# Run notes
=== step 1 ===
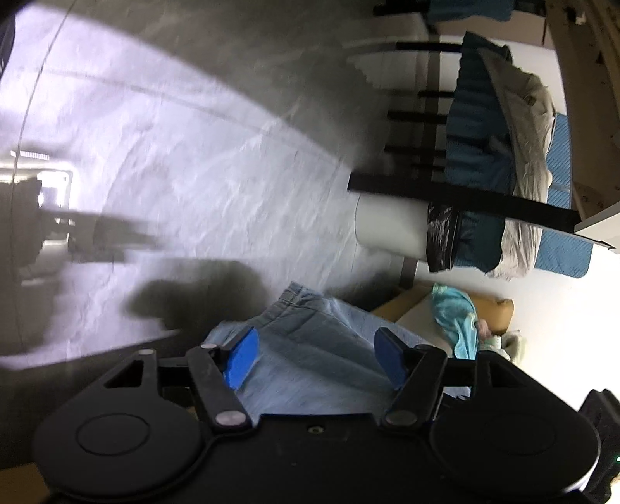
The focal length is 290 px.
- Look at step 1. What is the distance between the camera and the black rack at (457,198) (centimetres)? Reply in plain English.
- I'd say 54 centimetres.
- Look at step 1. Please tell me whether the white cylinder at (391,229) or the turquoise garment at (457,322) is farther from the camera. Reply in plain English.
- The white cylinder is more distant.
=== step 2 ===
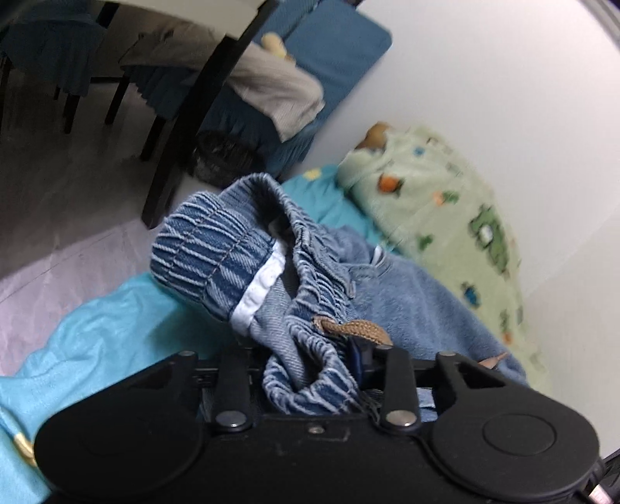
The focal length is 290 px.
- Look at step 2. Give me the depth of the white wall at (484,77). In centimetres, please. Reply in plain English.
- About 78 centimetres.
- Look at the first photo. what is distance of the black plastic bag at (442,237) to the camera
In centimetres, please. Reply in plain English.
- Maybe 61 centimetres.
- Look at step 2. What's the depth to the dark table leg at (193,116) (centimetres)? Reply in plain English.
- Depth: 50 centimetres.
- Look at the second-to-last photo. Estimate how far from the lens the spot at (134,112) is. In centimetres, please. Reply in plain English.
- Depth: 23 centimetres.
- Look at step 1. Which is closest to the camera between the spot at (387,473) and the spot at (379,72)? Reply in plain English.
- That's the spot at (387,473).
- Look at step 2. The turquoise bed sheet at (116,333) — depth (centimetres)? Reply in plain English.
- That's 16 centimetres.
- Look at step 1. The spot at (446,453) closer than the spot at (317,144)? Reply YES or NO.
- YES
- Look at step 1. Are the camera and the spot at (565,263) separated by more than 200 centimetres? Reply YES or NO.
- NO
